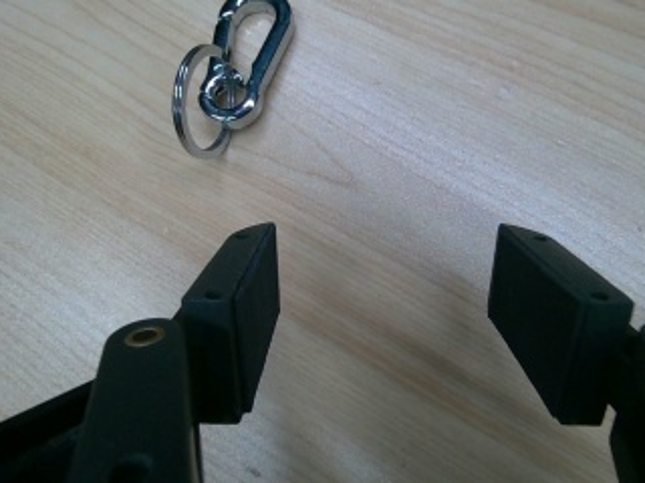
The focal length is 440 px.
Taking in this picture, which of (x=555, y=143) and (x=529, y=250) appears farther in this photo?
(x=555, y=143)

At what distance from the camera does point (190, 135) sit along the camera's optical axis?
0.12 meters

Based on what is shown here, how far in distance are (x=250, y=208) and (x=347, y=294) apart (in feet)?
0.12

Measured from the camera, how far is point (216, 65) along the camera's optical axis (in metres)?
0.13

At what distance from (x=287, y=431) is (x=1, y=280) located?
0.09 m

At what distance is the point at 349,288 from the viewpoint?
11.9cm

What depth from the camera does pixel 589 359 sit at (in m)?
0.07

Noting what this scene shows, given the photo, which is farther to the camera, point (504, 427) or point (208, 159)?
point (208, 159)

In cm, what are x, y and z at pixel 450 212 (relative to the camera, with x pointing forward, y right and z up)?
(12.1, 3.6, 0.8)

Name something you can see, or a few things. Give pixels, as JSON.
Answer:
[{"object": "keyring carabiner", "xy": [230, 77]}]

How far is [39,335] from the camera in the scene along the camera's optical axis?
4.94 inches

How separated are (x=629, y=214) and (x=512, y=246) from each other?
0.185 feet

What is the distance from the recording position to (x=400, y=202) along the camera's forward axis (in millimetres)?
123

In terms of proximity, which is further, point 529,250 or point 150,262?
point 150,262

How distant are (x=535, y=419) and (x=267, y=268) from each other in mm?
77

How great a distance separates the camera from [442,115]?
0.13 m

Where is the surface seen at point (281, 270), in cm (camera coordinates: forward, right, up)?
(12.2, -1.1, -0.8)

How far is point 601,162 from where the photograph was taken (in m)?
0.12
